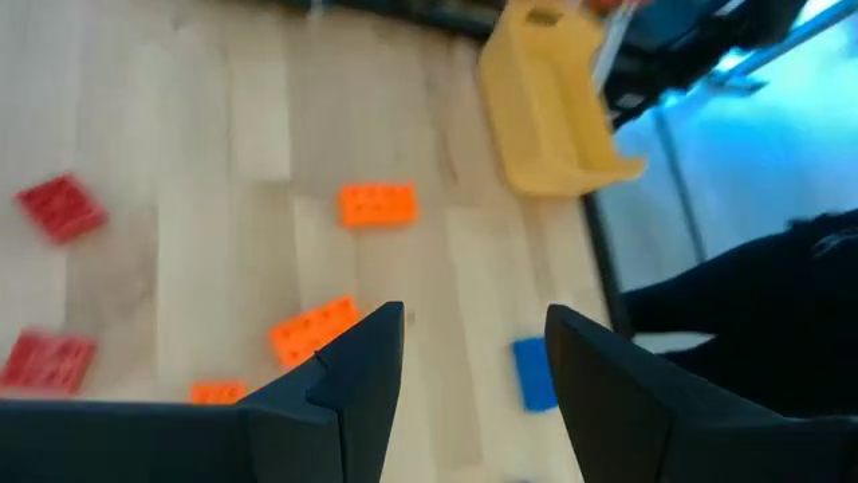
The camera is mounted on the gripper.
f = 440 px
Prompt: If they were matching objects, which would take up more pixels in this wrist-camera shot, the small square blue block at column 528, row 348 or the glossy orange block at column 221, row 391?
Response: the glossy orange block

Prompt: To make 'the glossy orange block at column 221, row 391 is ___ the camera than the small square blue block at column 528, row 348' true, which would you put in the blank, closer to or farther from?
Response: closer to

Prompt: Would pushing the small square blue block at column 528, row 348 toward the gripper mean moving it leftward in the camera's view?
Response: yes

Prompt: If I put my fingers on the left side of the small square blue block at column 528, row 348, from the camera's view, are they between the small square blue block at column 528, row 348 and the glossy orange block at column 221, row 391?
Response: yes

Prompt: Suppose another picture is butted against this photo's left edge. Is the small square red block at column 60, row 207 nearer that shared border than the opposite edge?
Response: yes

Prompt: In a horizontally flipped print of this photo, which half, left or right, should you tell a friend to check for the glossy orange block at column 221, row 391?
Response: right

